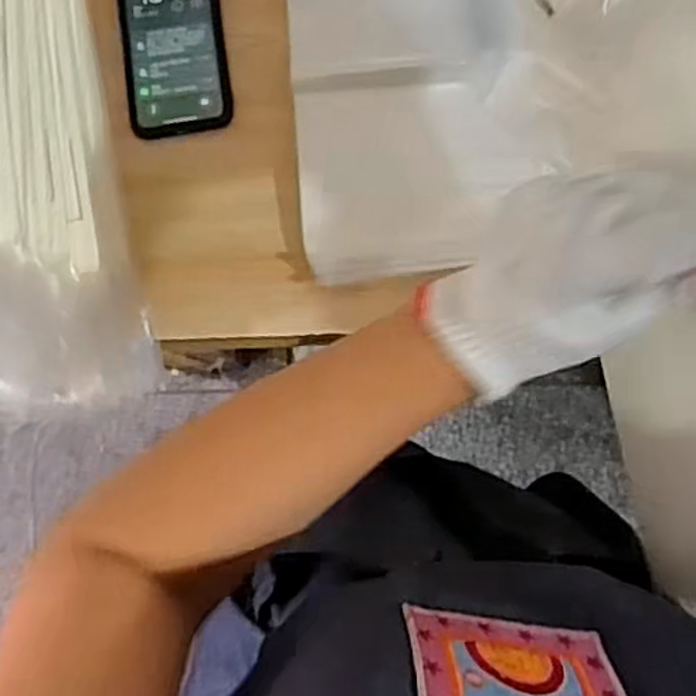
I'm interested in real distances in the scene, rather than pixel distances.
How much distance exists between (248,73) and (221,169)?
0.284ft

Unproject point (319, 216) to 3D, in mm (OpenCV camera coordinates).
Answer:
(-20, -96, 566)

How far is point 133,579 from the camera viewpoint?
326 millimetres

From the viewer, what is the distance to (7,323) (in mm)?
342

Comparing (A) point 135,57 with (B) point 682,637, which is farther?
(A) point 135,57

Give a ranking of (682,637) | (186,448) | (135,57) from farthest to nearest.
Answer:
(135,57)
(186,448)
(682,637)

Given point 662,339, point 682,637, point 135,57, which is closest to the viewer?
point 682,637

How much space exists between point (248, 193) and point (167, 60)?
120mm

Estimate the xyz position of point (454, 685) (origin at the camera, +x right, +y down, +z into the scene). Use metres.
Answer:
(0.037, 0.114, 0.282)

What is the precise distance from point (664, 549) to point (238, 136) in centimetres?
40.5

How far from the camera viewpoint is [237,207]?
583mm

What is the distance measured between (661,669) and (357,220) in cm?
34.7

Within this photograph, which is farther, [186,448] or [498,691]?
[186,448]

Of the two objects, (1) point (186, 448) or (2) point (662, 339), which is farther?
(2) point (662, 339)

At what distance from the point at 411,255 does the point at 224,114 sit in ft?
0.589

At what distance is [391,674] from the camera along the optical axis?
11.09 inches

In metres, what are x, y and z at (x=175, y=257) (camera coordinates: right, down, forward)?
(-0.123, -0.067, 0.570)

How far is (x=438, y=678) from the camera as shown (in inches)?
11.15

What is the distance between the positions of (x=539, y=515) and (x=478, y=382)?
9.61 inches

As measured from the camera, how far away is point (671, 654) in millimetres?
319

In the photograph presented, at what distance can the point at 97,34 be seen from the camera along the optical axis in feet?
1.996

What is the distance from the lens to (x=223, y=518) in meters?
0.371

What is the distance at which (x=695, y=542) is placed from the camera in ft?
1.457
